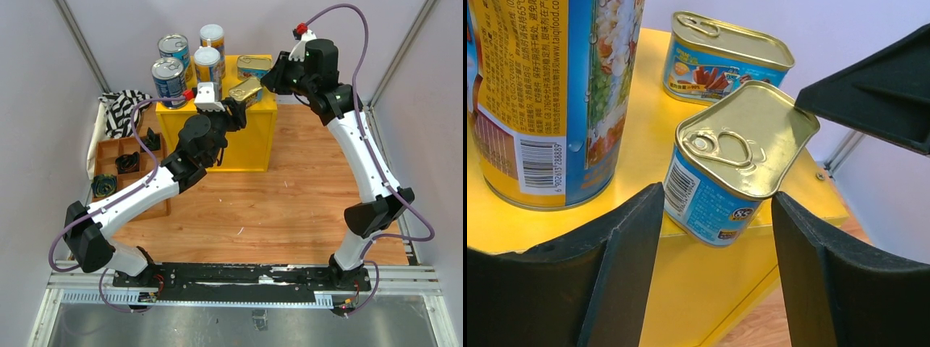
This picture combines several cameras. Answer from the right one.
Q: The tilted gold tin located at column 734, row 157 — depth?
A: about 146 millimetres
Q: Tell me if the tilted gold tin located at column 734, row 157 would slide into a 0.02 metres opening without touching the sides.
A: no
